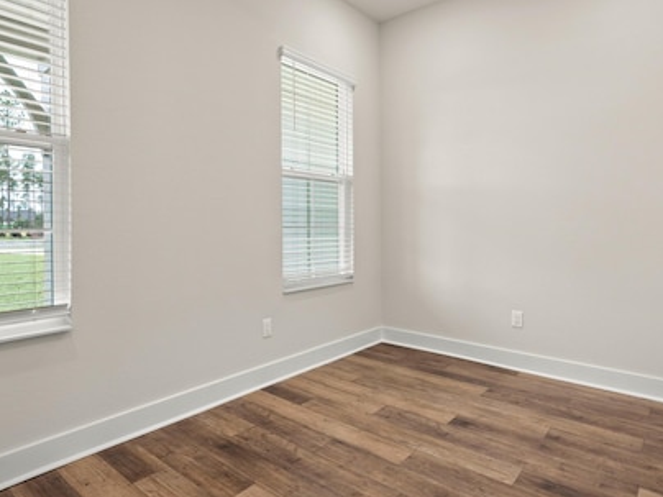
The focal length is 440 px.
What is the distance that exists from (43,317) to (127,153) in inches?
34.0

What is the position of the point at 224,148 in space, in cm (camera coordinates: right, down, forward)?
(-67, -62, 265)

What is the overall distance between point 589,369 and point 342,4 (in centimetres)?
328

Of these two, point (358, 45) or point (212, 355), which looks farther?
point (358, 45)

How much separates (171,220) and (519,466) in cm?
207

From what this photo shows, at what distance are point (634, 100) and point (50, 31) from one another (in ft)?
10.9

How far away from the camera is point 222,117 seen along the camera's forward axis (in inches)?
103

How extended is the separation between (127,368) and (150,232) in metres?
0.70

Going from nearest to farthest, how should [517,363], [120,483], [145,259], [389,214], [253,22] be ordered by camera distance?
[120,483] → [145,259] → [253,22] → [517,363] → [389,214]

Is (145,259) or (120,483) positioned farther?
(145,259)

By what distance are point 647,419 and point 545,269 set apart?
1.04 meters

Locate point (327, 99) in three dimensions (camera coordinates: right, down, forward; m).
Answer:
(-0.04, -1.21, 3.49)

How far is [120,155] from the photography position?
84.2 inches

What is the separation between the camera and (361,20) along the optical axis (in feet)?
12.4

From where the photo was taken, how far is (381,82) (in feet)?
13.2

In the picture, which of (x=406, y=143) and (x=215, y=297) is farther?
(x=406, y=143)

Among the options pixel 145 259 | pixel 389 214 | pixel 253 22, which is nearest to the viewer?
pixel 145 259

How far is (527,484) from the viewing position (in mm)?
1986

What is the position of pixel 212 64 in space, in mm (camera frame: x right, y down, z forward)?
(-719, -1108, 2542)

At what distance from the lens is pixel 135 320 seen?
2260 millimetres

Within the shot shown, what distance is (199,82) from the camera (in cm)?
248

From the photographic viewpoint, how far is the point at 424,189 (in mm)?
3834

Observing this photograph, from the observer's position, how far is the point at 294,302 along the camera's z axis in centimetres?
323
